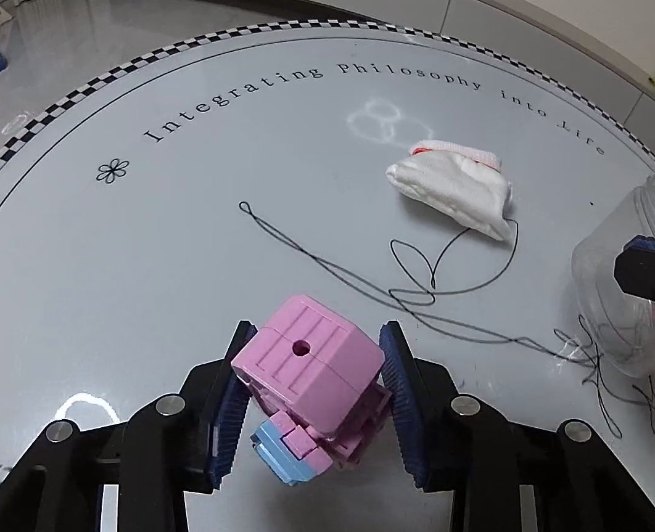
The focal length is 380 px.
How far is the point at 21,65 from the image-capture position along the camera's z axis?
109.2 centimetres

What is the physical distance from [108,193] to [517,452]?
23.7cm

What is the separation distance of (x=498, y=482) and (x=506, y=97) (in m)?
0.384

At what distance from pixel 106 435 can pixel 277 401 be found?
0.041 meters

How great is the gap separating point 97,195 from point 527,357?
265 mm

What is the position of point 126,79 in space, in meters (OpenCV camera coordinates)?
(-0.181, -0.167, 0.278)

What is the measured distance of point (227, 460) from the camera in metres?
0.074

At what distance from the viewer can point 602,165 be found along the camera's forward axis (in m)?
0.298

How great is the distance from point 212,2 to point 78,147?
5.935ft

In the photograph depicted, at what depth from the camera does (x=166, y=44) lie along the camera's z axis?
118.1 cm

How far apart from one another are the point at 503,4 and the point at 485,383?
3.774ft

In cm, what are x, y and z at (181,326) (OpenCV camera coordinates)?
(-6.8, 2.8, 16.6)

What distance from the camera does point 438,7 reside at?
3.027 feet

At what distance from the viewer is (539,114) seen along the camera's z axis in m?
0.330

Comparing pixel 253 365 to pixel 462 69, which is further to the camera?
pixel 462 69

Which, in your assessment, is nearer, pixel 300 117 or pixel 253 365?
pixel 253 365

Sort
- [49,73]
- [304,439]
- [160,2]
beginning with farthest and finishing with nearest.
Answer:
[160,2] > [49,73] > [304,439]

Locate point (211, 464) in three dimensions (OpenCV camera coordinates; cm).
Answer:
(-2.3, 3.9, 6.5)

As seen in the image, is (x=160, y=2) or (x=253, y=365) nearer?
(x=253, y=365)

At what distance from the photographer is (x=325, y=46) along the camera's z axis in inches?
13.45

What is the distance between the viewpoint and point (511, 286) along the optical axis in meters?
0.202

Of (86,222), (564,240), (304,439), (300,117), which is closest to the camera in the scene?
(304,439)

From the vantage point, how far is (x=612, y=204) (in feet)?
0.867
